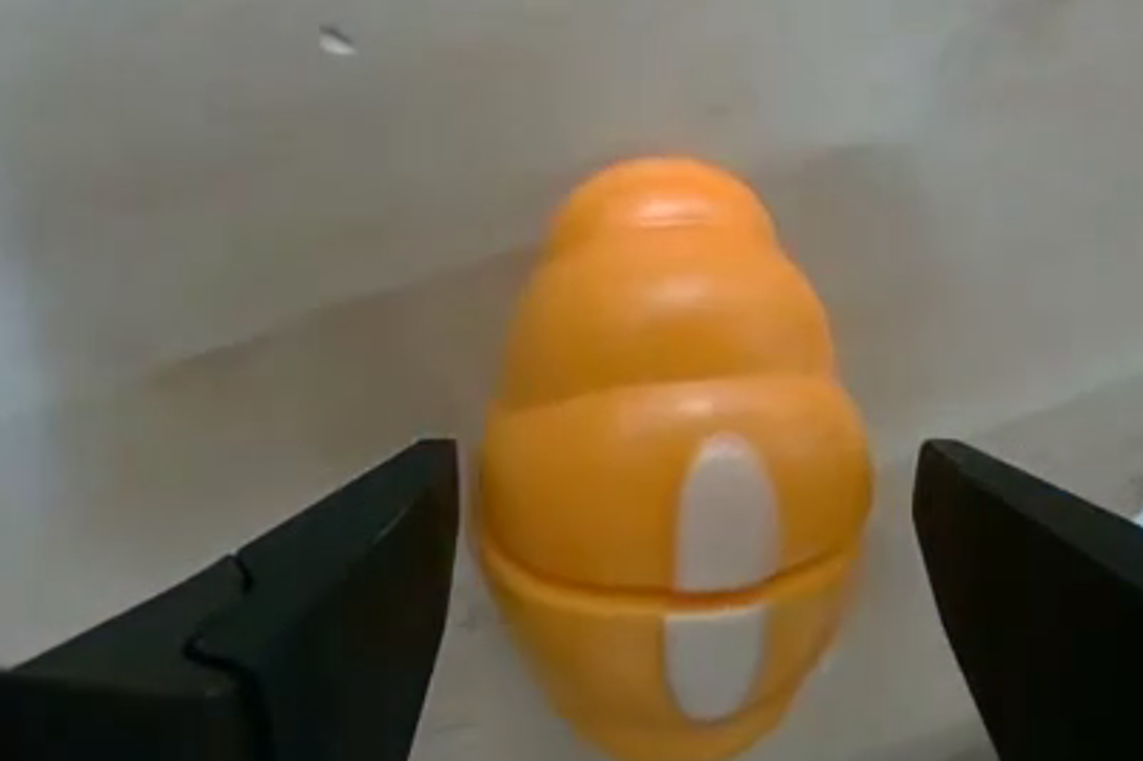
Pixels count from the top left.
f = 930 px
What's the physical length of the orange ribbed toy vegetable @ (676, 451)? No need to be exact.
about 65 millimeters
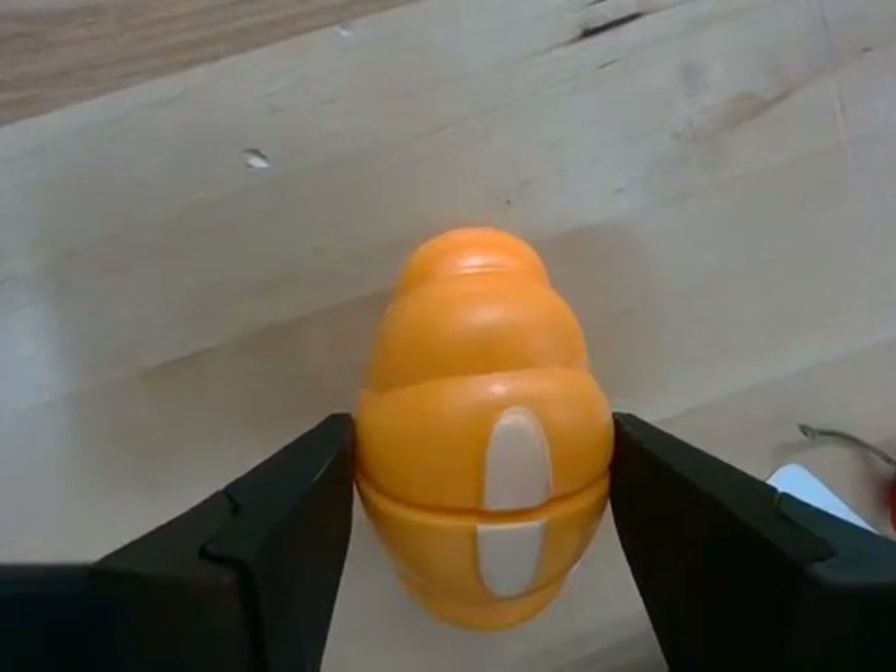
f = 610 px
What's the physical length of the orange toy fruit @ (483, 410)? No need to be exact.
about 66 millimeters
